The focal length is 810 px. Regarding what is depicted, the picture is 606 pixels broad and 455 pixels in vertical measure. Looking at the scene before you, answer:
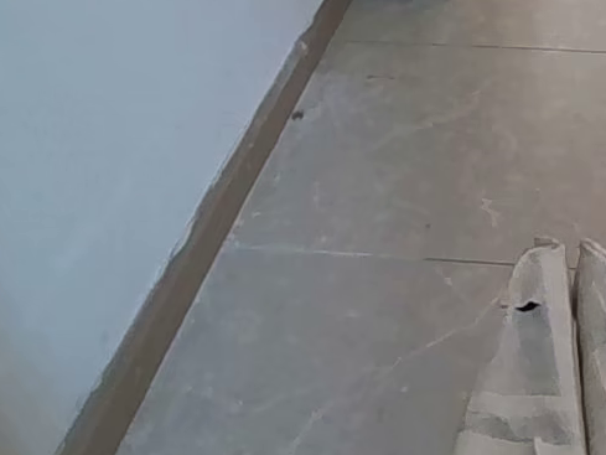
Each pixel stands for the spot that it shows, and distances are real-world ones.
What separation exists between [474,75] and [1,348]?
967 millimetres

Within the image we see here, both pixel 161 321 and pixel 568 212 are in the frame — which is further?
pixel 568 212

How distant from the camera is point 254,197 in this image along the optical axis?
126.5 centimetres

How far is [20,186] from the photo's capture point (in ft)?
2.657

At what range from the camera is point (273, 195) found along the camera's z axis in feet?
4.146

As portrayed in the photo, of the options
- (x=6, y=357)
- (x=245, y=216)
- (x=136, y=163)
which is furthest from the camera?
(x=245, y=216)

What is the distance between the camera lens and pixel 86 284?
90.2cm

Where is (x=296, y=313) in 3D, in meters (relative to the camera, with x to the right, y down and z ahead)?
(-0.005, 0.111, 1.059)

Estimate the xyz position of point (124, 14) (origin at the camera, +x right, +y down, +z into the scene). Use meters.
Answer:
(-0.183, -0.227, 0.965)

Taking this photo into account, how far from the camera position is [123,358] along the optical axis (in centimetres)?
95.3

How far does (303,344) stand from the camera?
3.327 feet

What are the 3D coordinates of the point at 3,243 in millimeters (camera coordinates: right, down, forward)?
(-255, 18, 788)

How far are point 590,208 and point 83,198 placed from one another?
669 mm

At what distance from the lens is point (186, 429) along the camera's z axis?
94.0 cm

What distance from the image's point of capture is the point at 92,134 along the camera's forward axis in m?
0.913

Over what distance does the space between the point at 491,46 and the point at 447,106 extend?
22.7 cm

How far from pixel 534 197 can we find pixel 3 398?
0.739 m

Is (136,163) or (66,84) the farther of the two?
(136,163)

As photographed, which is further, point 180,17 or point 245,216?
point 245,216

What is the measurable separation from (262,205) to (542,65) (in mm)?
598

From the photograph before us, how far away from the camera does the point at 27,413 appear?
2.679ft

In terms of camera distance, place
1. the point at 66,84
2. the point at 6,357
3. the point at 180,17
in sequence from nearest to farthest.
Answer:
1. the point at 6,357
2. the point at 66,84
3. the point at 180,17

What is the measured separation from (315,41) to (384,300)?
66.0cm
